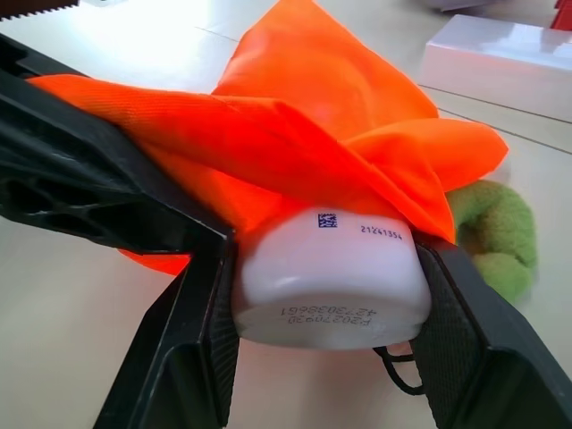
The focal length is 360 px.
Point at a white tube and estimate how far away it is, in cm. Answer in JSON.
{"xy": [331, 286], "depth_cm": 6.7}
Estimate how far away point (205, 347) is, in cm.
5.9
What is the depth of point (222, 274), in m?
0.073
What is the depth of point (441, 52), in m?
0.263
